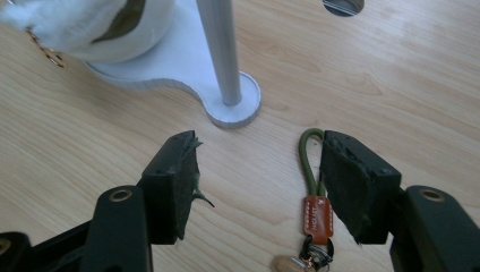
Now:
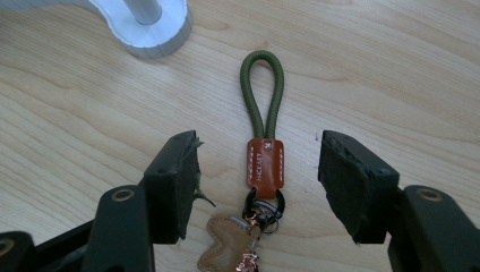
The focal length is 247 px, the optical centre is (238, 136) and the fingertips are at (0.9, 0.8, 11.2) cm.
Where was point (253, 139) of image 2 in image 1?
[308, 196]
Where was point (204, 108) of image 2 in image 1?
[269, 169]
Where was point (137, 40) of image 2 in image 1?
[223, 116]
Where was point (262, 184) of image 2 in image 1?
[317, 232]
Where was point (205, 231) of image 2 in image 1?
[269, 269]
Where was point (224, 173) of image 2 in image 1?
[285, 222]
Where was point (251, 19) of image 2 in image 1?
[305, 103]
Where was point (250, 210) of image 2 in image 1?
[307, 253]
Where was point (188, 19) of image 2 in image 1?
[260, 103]
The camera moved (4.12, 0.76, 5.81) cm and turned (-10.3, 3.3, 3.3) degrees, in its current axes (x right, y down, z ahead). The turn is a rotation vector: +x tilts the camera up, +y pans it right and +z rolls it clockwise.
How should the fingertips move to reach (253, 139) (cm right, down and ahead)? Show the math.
Same point in image 1: (308, 196)
Lens distortion: small
Without the rotation = (308, 196) rotated by (10.3, -3.3, -3.3) degrees = (293, 146)
Disparity in x = 293 - 253 = 40 px
Pixels from centre = 293 - 238 = 55 px
Depth = (focal length × move right - pixels from centre × move ahead) / disparity = (247 × 4.12 - 55 × 5.81) / 40 = (1017.64 - 319.55) / 40 = 698.09 / 40 = 17.5 cm
Right of the camera = (x - centre x) × depth / focal length = (253 - 238) × 17.5 / 247 = 1.1 cm
Down from the camera = (y - centre y) × depth / focal length = (139 - 136) × 17.5 / 247 = 0.2 cm
From the fingertips = (right, down, depth) - fingertips = (1.1, 0.2, 17.5) - (0.9, 0.8, 11.2) = (0.2, -0.6, 6.3) cm
Between the fingers? no
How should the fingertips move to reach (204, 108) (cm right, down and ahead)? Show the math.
Same point in image 1: (269, 169)
Lens distortion: small
Without the rotation = (269, 169) rotated by (10.3, -3.3, -3.3) degrees = (255, 123)
Disparity in x = 255 - 204 = 51 px
Pixels from centre = 255 - 238 = 17 px
Depth = (focal length × move right - pixels from centre × move ahead) / disparity = (247 × 4.12 - 17 × 5.81) / 51 = (1017.64 - 98.77) / 51 = 918.87 / 51 = 18.0 cm
Right of the camera = (x - centre x) × depth / focal length = (204 - 238) × 18.0 / 247 = -2.5 cm
Down from the camera = (y - centre y) × depth / focal length = (108 - 136) × 18.0 / 247 = -2.0 cm
From the fingertips = (right, down, depth) - fingertips = (-2.5, -2.0, 18.0) - (0.9, 0.8, 11.2) = (-3.4, -2.8, 6.8) cm
Between the fingers? no
